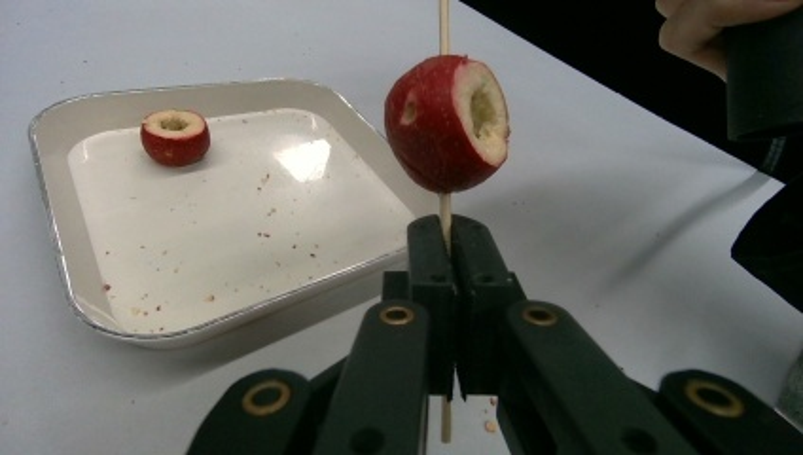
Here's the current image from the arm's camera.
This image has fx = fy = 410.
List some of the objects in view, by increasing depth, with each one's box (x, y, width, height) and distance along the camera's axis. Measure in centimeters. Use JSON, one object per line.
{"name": "hollowed red apple", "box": [140, 110, 70, 57], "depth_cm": 18.6}
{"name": "white tray", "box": [30, 80, 406, 267], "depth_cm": 20.3}

